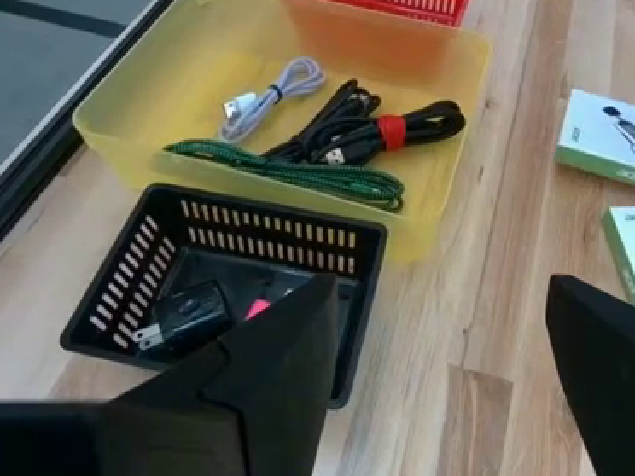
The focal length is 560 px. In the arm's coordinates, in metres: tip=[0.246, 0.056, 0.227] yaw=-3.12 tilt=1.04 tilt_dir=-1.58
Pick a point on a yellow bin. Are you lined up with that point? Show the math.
Yellow bin: at (215, 48)
Going straight down, the gripper lands: below the image
Error right in the image ≈ -0.159 m
Error up in the image ≈ 0.361 m
Image right, in the arm's axes = (cos(yaw), sin(yaw)) = (cos(-3.12), sin(-3.12)) = (-1.000, -0.022)
Image up, in the arm's axes = (-sin(yaw), cos(yaw)) = (0.022, -1.000)
Move = error right × image right + error up × image up = -0.159 × (-1.000, -0.022) + 0.361 × (0.022, -1.000) = (0.167, -0.358) m
Goal = tip + move = (0.246, 0.056) + (0.167, -0.358) = (0.413, -0.302) m
Length of the move = √(0.167² + (-0.358)²) = 0.395 m
Lined up (within 0.02 m)? 0.395 ≥ 0.02, so no
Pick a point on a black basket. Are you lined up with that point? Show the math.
Black basket: at (197, 234)
Going straight down, the gripper lands: below the image
Error right in the image ≈ -0.132 m
Error up in the image ≈ 0.163 m
Image right, in the arm's axes = (cos(yaw), sin(yaw)) = (cos(-3.12), sin(-3.12)) = (-1.000, -0.022)
Image up, in the arm's axes = (-sin(yaw), cos(yaw)) = (0.022, -1.000)
Move = error right × image right + error up × image up = -0.132 × (-1.000, -0.022) + 0.163 × (0.022, -1.000) = (0.136, -0.160) m
Goal = tip + move = (0.246, 0.056) + (0.136, -0.160) = (0.382, -0.104) m
Length of the move = √(0.136² + (-0.160)²) = 0.210 m
Lined up (within 0.02 m)? 0.210 ≥ 0.02, so no
